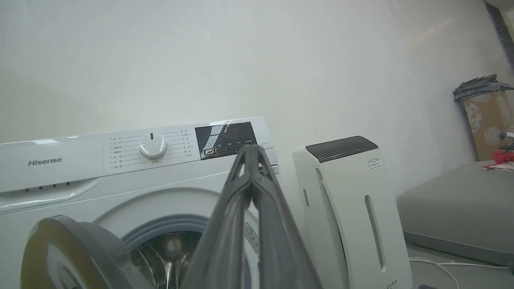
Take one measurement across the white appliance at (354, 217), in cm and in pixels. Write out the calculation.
Physical size ≈ 41.3 cm
Endpoints: (306, 227), (396, 209)
Size in the image = sqrt((396 - 306)^2 + (227 - 209)^2) = 92 px
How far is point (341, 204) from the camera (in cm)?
76.5
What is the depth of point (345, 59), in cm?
132.3
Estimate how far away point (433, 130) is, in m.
1.48
